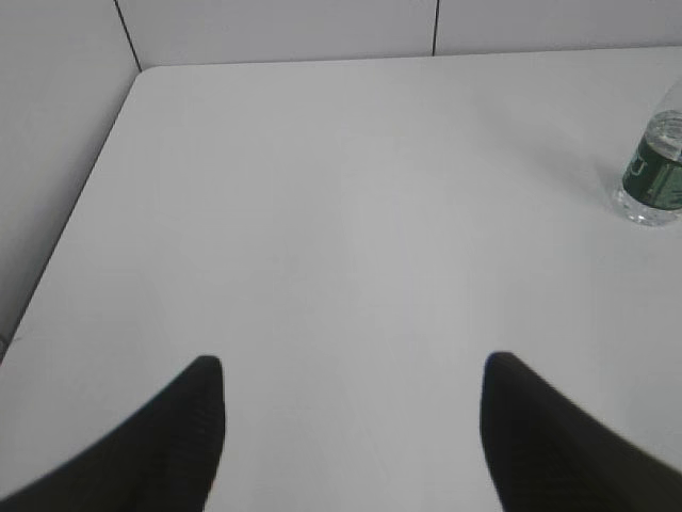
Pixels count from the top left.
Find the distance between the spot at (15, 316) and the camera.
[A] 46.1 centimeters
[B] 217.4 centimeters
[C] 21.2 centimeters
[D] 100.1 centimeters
A
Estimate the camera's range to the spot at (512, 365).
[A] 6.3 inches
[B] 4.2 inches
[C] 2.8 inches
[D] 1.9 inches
B
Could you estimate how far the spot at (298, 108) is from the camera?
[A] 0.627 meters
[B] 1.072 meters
A
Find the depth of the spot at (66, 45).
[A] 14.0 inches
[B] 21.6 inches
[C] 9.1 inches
B
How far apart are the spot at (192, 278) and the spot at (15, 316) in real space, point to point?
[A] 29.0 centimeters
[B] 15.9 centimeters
B
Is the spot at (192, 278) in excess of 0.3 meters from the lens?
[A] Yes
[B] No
A
